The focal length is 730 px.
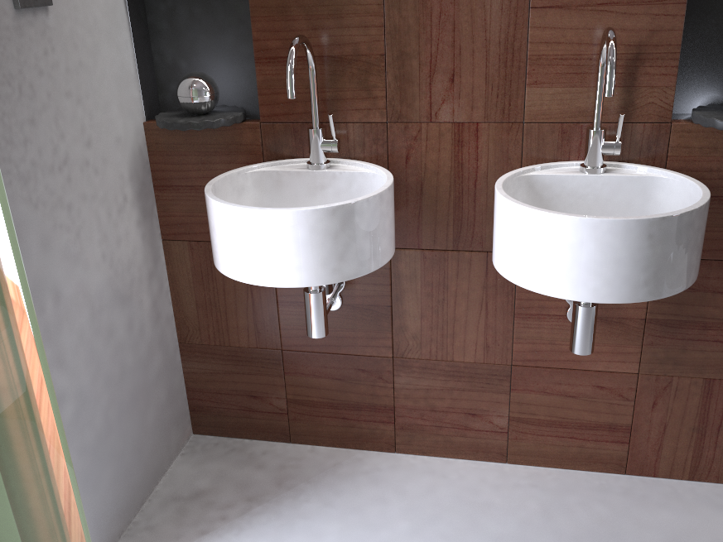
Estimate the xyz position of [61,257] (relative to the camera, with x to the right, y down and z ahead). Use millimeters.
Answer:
(-636, -28, 1558)

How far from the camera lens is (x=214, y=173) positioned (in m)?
1.89

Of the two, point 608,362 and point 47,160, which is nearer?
point 47,160

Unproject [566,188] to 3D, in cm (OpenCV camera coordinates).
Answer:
(46, -18, 164)

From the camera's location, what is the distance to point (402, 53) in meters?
1.68

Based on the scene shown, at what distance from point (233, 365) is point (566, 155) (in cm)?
108

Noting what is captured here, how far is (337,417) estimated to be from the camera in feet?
6.90

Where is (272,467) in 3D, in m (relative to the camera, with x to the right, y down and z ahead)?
(-0.25, 0.56, 2.08)

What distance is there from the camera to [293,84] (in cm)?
153

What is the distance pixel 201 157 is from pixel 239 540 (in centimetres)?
97

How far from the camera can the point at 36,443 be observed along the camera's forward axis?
1.01 ft

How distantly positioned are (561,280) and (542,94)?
1.61 feet

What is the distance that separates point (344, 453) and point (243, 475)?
0.30 m

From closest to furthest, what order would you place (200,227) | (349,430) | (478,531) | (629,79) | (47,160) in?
1. (47,160)
2. (629,79)
3. (478,531)
4. (200,227)
5. (349,430)

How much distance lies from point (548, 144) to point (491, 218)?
0.72ft

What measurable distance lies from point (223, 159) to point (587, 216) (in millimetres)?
948

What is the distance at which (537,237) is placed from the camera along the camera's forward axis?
4.55ft

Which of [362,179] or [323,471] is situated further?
[323,471]

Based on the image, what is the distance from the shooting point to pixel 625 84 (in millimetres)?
1606

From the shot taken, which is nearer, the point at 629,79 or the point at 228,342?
the point at 629,79

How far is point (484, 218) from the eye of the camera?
1787 mm

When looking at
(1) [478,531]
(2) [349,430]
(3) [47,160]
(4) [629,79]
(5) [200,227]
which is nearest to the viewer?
(3) [47,160]

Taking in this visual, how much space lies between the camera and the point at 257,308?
2.02 meters
